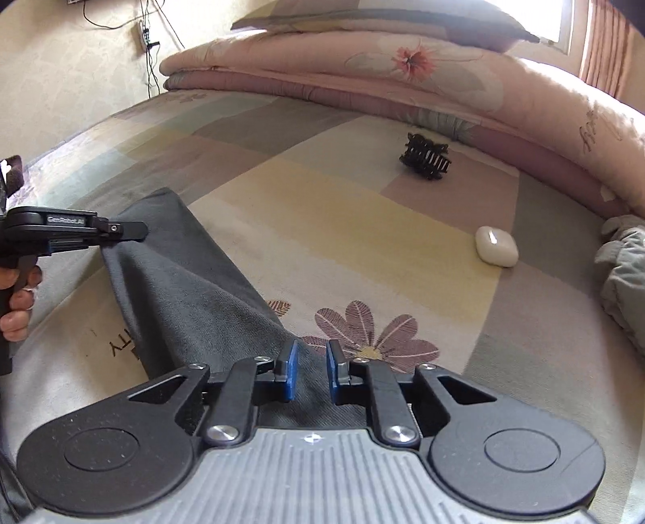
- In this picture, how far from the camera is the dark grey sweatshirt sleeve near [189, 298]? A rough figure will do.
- 0.19m
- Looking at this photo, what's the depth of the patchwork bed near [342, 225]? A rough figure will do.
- 0.32m
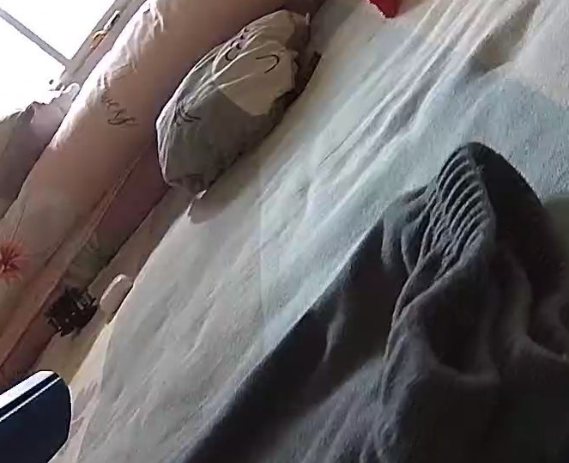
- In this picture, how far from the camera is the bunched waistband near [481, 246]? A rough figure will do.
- 0.13m
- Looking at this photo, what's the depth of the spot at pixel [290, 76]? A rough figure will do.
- 0.64m
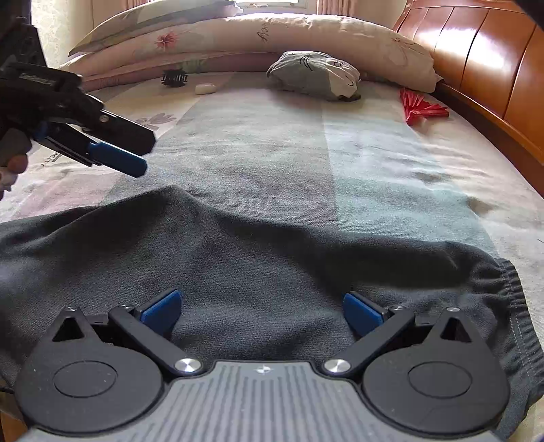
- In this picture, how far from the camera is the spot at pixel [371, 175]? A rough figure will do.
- 0.26m
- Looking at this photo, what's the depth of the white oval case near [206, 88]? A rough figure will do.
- 0.49m
